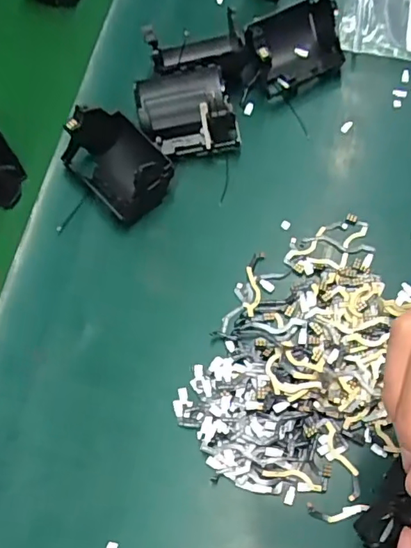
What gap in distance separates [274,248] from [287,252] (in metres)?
0.010

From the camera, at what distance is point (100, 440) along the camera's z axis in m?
0.325

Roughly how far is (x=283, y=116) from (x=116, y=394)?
0.839 ft

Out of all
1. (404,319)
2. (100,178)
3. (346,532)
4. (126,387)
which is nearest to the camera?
(404,319)

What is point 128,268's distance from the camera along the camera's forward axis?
39.5 centimetres

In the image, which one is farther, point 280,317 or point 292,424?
point 280,317

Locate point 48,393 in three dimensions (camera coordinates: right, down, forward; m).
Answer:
(-0.102, 0.082, 0.345)

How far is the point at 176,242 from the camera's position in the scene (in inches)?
15.67

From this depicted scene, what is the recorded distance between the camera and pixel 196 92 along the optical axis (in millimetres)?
408

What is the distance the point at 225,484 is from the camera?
0.976ft

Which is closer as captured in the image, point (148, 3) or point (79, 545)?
point (79, 545)

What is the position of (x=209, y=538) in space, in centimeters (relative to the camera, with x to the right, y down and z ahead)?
(0.1, 16.2, 28.6)

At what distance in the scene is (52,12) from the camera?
54.3cm

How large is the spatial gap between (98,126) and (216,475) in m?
0.260

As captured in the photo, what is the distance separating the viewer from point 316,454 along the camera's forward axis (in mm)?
300

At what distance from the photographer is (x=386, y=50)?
0.458 metres

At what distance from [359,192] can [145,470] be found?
255mm

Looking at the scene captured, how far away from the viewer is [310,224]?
1.275 ft

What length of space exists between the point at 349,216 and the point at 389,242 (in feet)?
0.116

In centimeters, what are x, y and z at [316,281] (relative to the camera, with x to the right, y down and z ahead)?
(7.9, 0.7, 36.2)

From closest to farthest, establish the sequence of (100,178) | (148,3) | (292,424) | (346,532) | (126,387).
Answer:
(346,532)
(292,424)
(126,387)
(100,178)
(148,3)

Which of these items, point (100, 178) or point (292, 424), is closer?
point (292, 424)

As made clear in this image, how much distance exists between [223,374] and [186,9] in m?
0.339
